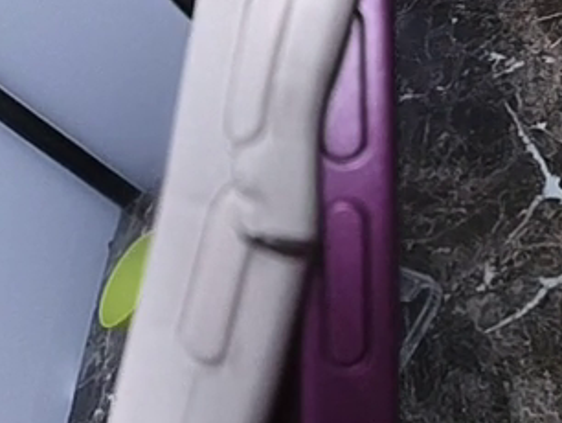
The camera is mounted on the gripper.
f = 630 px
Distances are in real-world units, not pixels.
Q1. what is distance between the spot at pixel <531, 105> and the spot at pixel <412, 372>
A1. 20.5 cm.

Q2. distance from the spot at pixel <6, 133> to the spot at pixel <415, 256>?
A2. 72.3 cm.

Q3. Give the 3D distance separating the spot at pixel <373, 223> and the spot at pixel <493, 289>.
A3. 32.0 cm.

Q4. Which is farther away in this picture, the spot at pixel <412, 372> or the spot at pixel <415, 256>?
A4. The spot at pixel <415, 256>.

